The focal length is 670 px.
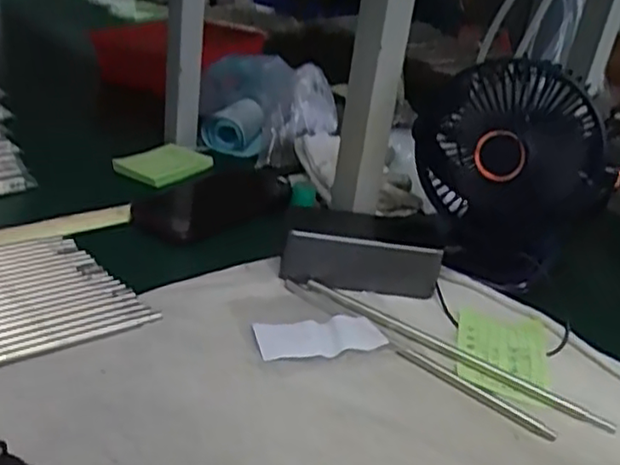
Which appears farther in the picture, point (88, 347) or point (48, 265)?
point (48, 265)

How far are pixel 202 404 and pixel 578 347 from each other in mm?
307

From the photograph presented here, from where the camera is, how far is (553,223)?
59.9 cm

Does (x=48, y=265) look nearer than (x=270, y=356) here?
No

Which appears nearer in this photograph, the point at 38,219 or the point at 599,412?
the point at 599,412

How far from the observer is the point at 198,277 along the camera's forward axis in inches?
22.15

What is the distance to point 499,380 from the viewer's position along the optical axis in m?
0.50

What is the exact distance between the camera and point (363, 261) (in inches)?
22.86

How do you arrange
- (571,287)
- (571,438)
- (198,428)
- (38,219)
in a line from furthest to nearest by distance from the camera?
1. (571,287)
2. (38,219)
3. (571,438)
4. (198,428)

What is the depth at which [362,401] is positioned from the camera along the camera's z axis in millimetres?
444

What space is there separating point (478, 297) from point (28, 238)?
407 mm

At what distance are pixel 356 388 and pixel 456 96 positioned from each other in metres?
0.31

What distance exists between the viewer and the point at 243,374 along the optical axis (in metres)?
0.45

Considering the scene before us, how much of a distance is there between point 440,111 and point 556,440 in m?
0.31

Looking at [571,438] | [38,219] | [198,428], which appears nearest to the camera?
[198,428]

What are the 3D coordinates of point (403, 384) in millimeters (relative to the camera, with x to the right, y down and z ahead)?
(63, 103, 461)

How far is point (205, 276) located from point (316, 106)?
367 mm

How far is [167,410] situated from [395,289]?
0.809 feet

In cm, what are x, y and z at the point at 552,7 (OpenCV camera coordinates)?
(30.4, -28.4, 89.1)

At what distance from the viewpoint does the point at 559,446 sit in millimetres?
442

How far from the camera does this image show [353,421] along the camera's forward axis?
0.43 m

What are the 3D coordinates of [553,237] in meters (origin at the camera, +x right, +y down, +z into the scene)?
(0.211, 0.004, 0.608)

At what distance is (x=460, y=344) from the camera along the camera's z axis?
52.7cm
